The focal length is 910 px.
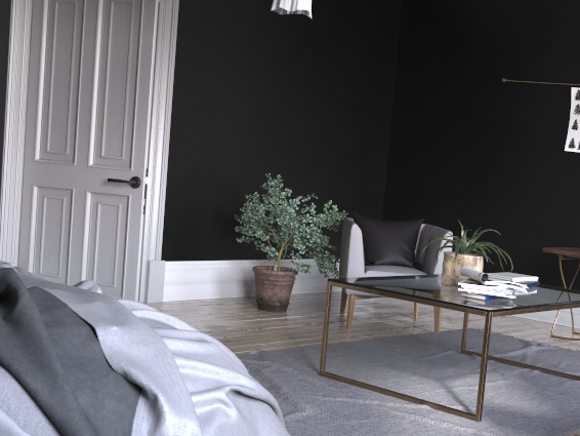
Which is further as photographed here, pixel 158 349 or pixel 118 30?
pixel 118 30

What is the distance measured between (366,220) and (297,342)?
1.49 metres

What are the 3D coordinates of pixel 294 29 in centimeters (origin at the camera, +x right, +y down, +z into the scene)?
(5, -170, 827)

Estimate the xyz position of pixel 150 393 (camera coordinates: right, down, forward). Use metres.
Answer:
(-0.38, 0.47, 2.46)

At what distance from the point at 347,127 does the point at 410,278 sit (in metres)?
3.62

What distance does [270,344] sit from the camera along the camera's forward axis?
602cm

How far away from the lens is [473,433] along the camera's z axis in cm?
419

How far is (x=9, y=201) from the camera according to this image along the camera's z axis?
6.46 metres

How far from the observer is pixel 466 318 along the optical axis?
6.15 meters

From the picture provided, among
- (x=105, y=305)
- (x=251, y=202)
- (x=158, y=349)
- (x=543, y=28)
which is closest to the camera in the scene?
(x=158, y=349)

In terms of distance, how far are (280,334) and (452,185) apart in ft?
10.3

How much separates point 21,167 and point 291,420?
3266mm

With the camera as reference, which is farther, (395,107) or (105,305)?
(395,107)

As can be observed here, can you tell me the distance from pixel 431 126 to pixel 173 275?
3.09m

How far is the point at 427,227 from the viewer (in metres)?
7.45

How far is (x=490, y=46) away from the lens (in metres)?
8.53

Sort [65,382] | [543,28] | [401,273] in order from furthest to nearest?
[543,28] → [401,273] → [65,382]

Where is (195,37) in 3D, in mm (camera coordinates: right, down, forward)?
(-764, -1461, 7497)

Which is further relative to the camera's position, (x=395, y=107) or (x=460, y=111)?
(x=395, y=107)

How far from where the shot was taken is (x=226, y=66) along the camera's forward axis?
7.76 m

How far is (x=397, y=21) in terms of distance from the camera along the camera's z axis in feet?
30.4

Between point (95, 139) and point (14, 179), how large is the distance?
28.6 inches

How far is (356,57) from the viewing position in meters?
8.89
